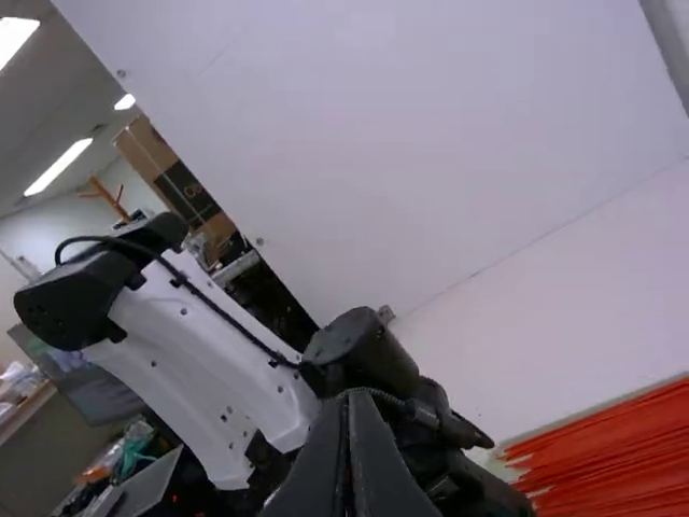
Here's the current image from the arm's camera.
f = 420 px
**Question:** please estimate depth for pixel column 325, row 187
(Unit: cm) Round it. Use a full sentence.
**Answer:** Relative to the camera, pixel column 325, row 187 sits at a depth of 80 cm.

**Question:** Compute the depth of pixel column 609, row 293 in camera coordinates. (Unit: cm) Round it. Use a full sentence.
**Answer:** Pixel column 609, row 293 has a depth from the camera of 58 cm.

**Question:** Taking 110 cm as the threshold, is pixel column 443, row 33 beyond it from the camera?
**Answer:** no

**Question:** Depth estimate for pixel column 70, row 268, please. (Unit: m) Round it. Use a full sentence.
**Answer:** Pixel column 70, row 268 is at a depth of 0.30 m.

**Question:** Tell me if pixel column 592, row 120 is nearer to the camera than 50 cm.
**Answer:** no

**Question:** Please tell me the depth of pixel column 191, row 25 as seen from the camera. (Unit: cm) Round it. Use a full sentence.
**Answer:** The camera sees pixel column 191, row 25 at a depth of 71 cm.

